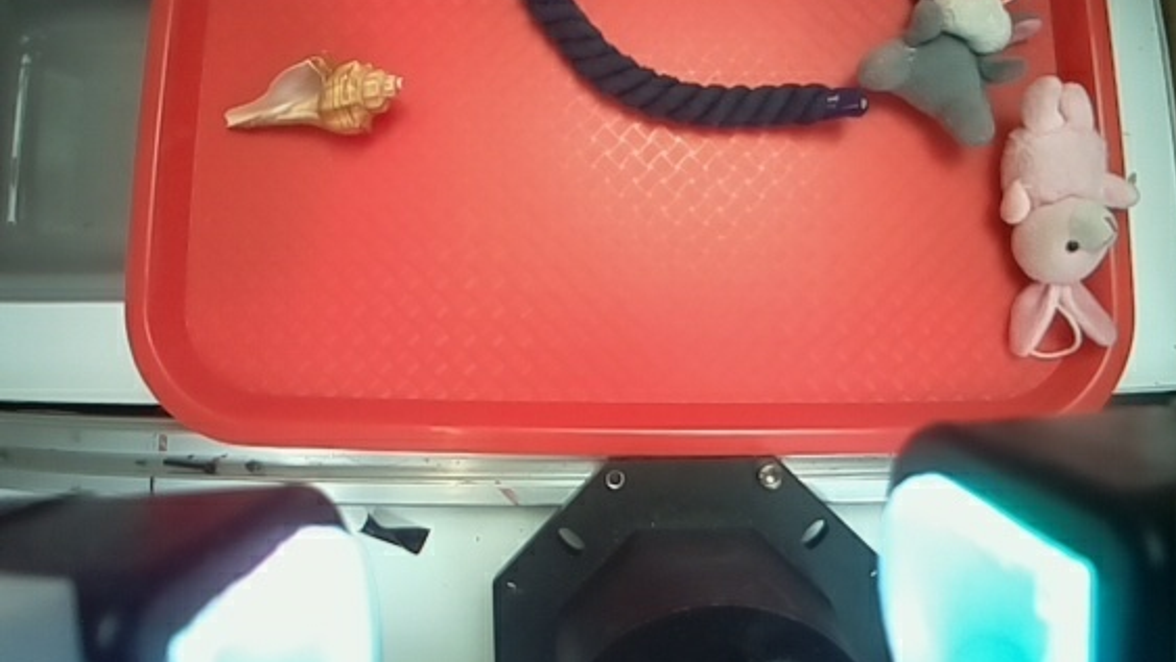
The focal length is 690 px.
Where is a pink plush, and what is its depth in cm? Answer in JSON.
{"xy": [1055, 228], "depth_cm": 27.3}
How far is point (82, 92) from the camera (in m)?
0.31
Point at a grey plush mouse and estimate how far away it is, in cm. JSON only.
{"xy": [941, 59], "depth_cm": 27.3}
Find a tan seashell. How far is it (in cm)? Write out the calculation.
Location: (320, 99)
Edge pixels: (310, 126), (314, 57)
Span in pixels = √((314 − 310)² + (126 − 57)²) = 69 px
Physical span ≈ 2.9 cm
Depth = focal length × physical span / span in pixels = 690 × 2.9 / 69 = 29.0 cm
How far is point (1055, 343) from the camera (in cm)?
29.2
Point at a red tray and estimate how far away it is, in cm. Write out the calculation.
Location: (212, 366)
Edge pixels: (143, 103), (1114, 103)
Span in pixels = 1114 − 143 = 971 px
Physical span ≈ 42.0 cm
Depth = focal length × physical span / span in pixels = 690 × 42.0 / 971 = 29.8 cm
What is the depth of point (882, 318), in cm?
29.2
